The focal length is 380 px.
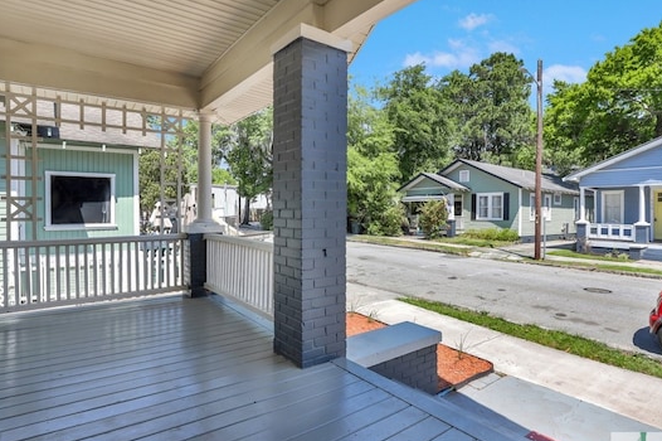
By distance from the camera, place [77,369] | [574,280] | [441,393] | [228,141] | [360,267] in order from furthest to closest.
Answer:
[228,141]
[360,267]
[574,280]
[441,393]
[77,369]

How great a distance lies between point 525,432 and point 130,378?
2819mm

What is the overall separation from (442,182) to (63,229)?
16.0m

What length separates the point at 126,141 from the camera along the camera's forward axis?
6906 mm

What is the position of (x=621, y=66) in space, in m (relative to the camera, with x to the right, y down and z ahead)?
(9.93, -5.27, 12.95)

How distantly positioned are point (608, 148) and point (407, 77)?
19523mm

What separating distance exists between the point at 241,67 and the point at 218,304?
263 cm

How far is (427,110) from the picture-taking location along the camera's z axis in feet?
88.3

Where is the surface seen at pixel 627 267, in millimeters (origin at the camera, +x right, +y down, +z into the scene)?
(7161, 1139, 9175)

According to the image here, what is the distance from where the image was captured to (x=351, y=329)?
495 centimetres

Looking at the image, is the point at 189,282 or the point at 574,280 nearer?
the point at 189,282

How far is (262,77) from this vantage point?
12.0ft

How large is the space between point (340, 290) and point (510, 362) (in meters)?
2.49

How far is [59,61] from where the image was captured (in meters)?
3.92

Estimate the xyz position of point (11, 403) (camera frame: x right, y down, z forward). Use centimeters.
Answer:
(-182, 105, 224)

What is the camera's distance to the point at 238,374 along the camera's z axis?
2639 mm

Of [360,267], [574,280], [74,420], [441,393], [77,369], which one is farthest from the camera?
[360,267]

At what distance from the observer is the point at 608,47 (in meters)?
15.2

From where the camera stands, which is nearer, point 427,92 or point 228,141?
point 228,141

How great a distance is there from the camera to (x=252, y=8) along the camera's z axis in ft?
10.0

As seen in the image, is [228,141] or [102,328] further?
[228,141]

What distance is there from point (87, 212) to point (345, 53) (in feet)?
19.8

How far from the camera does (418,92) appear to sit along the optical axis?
27.3 meters
